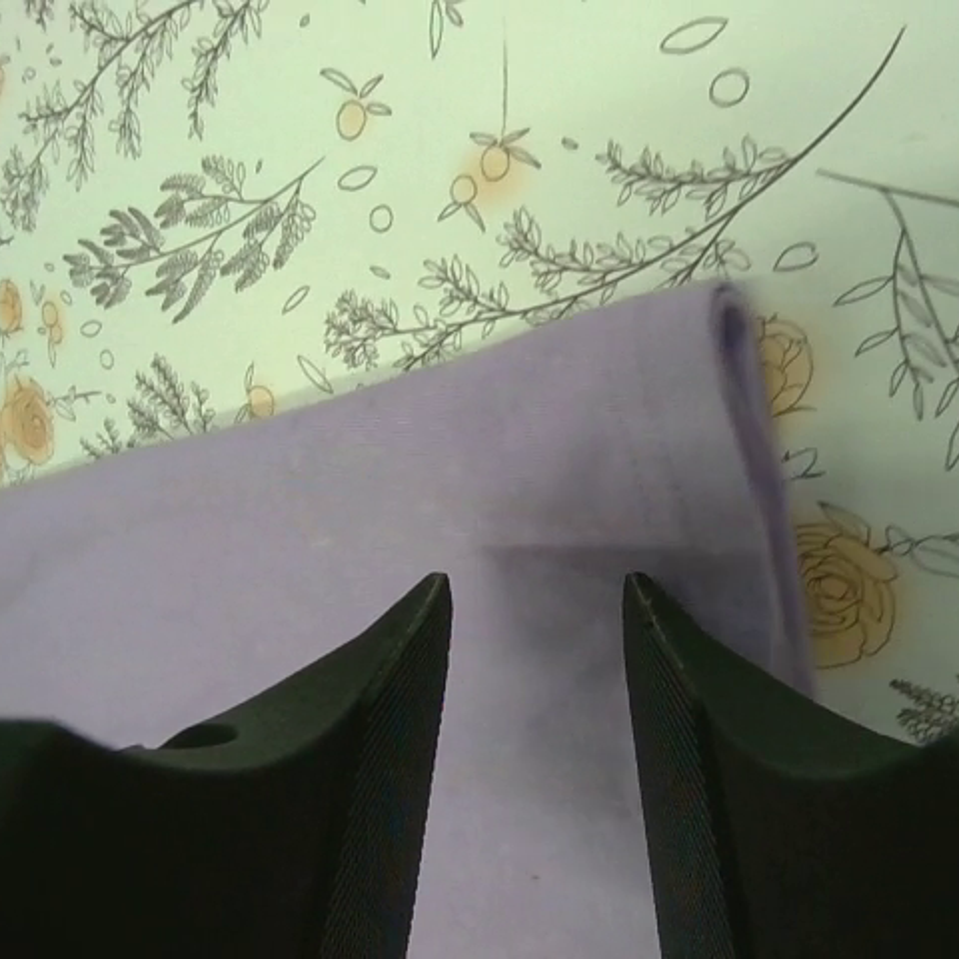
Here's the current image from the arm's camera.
| end effector tip to the soft lavender fabric t-shirt at pixel (x=122, y=598) distance (millimetres) | 166 |
